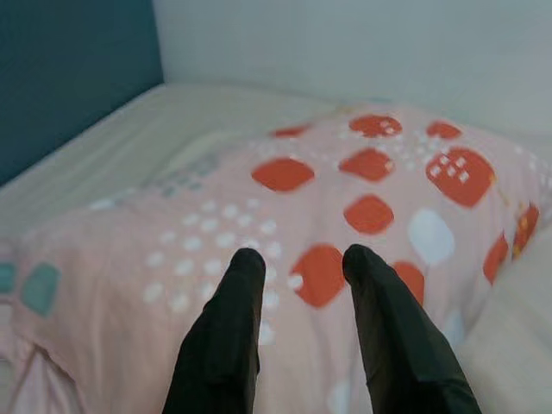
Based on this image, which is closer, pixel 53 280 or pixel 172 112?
pixel 53 280

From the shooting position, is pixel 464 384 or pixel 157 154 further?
pixel 157 154

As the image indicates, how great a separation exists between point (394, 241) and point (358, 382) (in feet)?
0.369

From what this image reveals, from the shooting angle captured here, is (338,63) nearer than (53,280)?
No

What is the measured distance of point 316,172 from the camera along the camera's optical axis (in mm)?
343

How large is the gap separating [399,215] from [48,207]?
20.89 inches

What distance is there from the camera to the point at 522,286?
43.5 cm

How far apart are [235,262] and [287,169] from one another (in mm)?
253

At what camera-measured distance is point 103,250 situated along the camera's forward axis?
10.94 inches

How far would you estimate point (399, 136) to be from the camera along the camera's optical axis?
0.402 metres

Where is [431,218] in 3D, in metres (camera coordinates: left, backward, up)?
(-0.137, -0.311, -0.012)

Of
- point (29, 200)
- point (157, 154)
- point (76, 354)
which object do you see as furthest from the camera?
point (157, 154)

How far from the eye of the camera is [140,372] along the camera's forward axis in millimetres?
225

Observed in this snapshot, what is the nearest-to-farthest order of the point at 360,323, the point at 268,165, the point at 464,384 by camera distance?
the point at 464,384 < the point at 360,323 < the point at 268,165

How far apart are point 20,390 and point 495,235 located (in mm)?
445

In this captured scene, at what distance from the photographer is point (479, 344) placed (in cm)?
36.8

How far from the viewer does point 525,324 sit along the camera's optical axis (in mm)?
391

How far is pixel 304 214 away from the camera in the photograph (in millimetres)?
295

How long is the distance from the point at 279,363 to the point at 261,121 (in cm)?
63.8

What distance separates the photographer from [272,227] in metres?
0.284

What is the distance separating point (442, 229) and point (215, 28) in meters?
0.788

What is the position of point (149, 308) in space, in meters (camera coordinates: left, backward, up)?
(0.087, -0.238, -0.070)

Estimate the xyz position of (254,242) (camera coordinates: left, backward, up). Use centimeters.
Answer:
(1.8, -27.2, -2.9)
